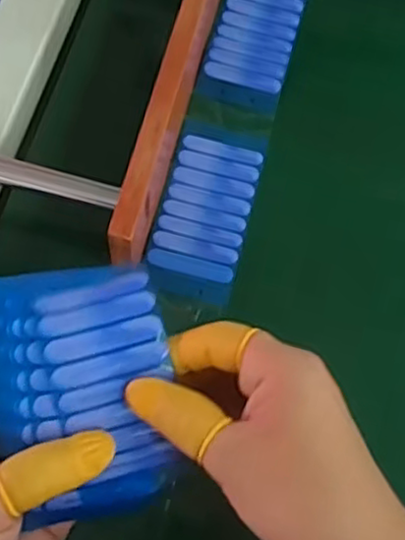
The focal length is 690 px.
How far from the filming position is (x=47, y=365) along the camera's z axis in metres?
0.300

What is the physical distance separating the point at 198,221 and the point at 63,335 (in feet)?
0.472

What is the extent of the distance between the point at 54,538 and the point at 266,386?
138mm

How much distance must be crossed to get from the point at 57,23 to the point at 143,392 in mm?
282

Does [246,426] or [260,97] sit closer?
[246,426]

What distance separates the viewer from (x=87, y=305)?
311mm

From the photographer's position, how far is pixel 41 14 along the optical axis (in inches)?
17.86

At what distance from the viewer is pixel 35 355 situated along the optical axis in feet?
0.989

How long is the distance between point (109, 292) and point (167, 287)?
0.309 feet

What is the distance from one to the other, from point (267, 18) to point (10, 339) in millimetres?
294

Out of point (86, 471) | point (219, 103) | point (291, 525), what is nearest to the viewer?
point (291, 525)

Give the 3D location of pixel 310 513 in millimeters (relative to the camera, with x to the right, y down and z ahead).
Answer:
(41, 93, 260)

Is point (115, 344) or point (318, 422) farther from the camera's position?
point (115, 344)

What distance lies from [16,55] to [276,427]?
30.4 centimetres

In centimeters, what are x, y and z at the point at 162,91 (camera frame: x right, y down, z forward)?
(-2.2, -9.7, 37.6)

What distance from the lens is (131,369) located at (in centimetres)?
30.7

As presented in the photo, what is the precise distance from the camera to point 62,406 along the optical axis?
0.302 m

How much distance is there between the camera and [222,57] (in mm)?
459

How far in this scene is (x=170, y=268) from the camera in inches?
16.00

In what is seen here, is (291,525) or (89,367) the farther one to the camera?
(89,367)

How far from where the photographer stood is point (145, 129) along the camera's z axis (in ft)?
1.205

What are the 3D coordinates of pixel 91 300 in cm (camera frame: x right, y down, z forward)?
(-5.0, 1.4, 31.2)

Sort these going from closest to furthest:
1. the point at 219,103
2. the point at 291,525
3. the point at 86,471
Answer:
the point at 291,525 < the point at 86,471 < the point at 219,103
